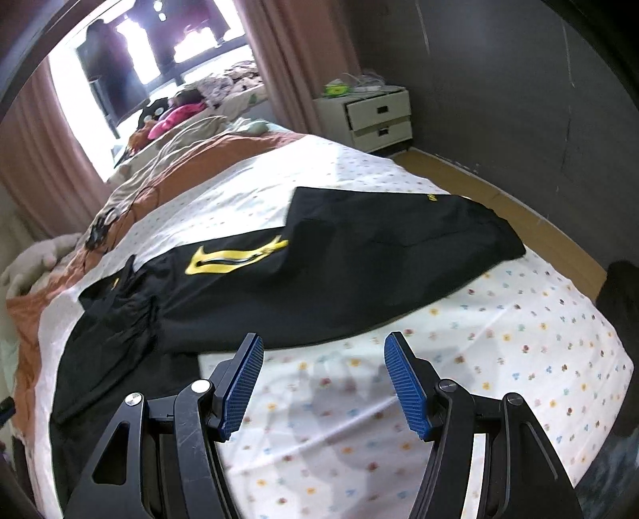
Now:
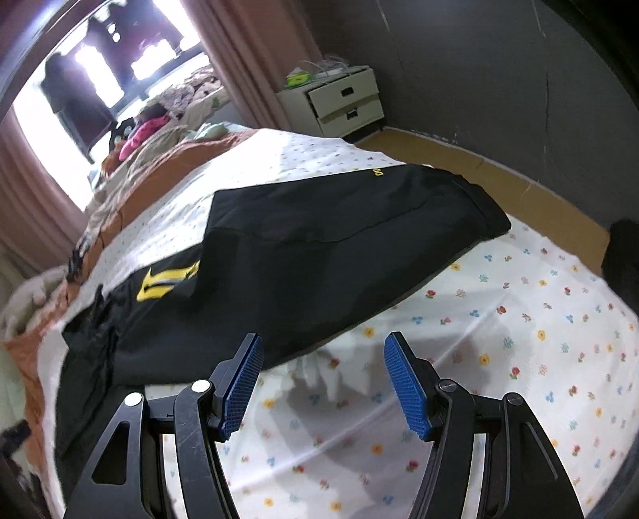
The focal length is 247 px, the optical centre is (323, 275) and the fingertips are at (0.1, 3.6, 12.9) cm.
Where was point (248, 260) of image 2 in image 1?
[341, 249]
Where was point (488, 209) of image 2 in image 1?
[511, 238]
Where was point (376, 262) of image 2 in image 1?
[437, 264]
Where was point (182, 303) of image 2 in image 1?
[260, 280]
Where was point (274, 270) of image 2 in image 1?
[363, 260]
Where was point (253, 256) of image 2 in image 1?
[345, 246]
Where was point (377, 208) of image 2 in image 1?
[434, 225]
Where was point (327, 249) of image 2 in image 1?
[400, 251]
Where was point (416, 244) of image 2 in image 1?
[464, 256]
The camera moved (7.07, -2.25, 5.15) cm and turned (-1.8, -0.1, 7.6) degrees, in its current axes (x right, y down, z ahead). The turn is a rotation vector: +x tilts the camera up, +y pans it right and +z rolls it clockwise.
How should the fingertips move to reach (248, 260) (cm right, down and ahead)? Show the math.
In image 1: (341, 249)
Lens distortion: small
Corrected for the turn = (341, 249) rotated by (1.8, 0.1, -7.6) degrees = (337, 239)
Disparity in x = 337 - 248 = 89 px
Pixels from centre = 337 - 323 = 14 px
Depth = (focal length * move right - pixels from centre * move ahead) / disparity = (247 * 7.07 - 14 * 5.15) / 89 = (1746.29 - 72.1) / 89 = 1674.19 / 89 = 18.8 cm
Right of the camera: about -6.0 cm
Down from the camera: about -1.2 cm
Offset = (right, down, depth) - fingertips = (-6.0, -1.2, 18.8) - (0.1, 3.6, 12.9) = (-6.1, -4.8, 5.9) cm
Would the fingertips close on that exact spot? no
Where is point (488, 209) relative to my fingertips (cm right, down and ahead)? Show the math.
In image 1: (511, 238)
Lens distortion: too large to triangulate
Estimated depth: about 16.4 cm
Right of the camera: about 13.6 cm
Down from the camera: about -5.4 cm
Offset = (right, down, depth) - fingertips = (13.6, -5.4, 16.4) - (0.1, 3.6, 12.9) = (13.5, -9.0, 3.5) cm
Would the fingertips close on that exact spot? no
